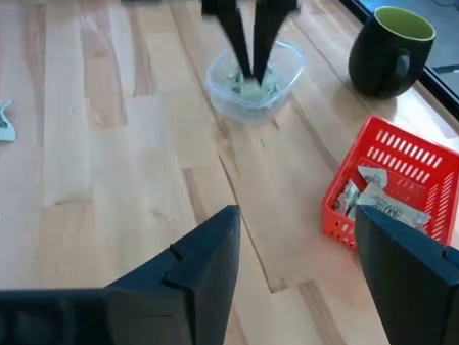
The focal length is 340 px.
Of the two sideways gaps around the red basket at [424, 167], is the gap to the left border the larger one? -> yes
If the gripper must move toward the dark green mug, should it shift right or left in this view? -> right
